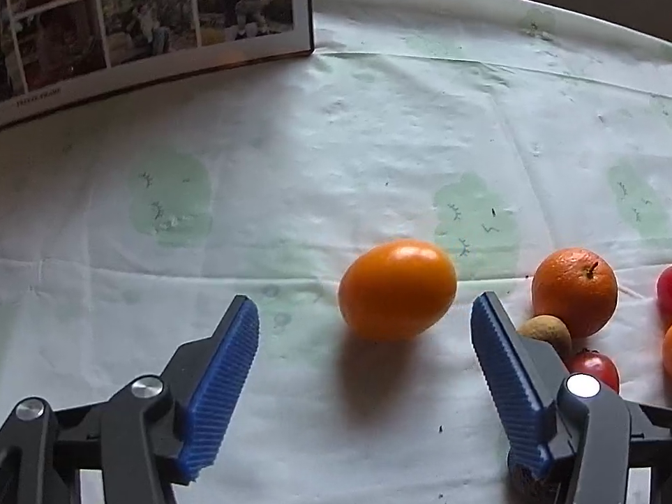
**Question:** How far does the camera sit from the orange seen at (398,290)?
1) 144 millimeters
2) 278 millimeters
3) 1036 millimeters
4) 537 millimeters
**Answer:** 1

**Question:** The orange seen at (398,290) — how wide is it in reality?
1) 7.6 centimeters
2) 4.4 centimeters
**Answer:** 2

